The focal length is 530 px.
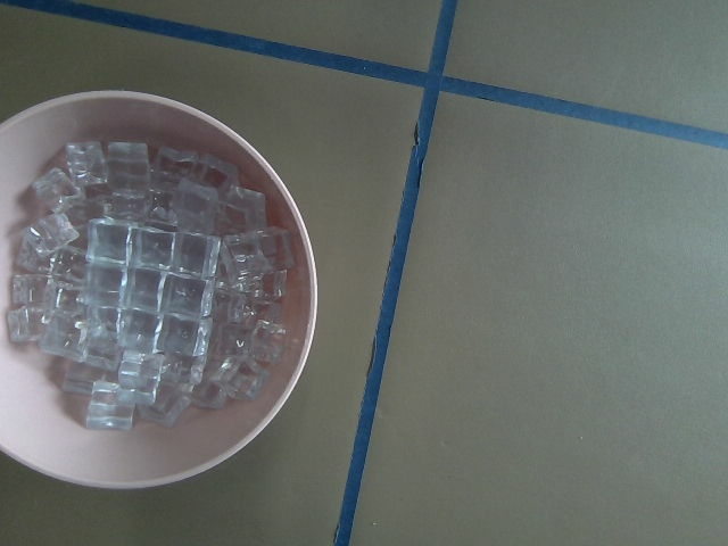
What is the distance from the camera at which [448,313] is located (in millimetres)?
365

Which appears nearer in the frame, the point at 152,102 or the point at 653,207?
the point at 152,102

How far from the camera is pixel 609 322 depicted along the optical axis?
1.205 feet

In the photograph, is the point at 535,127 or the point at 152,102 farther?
the point at 535,127

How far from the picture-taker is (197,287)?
0.31m

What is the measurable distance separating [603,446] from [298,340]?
23.8 centimetres

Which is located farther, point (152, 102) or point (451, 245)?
point (451, 245)

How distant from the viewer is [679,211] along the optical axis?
14.31 inches

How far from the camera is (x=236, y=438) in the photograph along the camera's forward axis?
0.929ft

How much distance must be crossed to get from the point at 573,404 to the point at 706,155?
0.20 m

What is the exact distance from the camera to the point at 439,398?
1.207ft

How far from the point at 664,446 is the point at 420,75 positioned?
12.28 inches

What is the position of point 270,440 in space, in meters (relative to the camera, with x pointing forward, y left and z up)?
(0.367, 0.066, -0.118)

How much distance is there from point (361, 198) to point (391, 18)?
0.12m

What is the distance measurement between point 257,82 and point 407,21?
0.11 metres

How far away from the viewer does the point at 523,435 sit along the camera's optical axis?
1.217 ft

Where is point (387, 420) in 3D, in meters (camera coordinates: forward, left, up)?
(0.368, -0.015, -0.104)

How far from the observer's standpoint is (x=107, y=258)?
306 mm

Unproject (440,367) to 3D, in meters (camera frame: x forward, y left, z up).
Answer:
(0.367, -0.053, -0.067)

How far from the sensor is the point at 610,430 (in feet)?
1.22

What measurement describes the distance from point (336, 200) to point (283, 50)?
0.11 meters
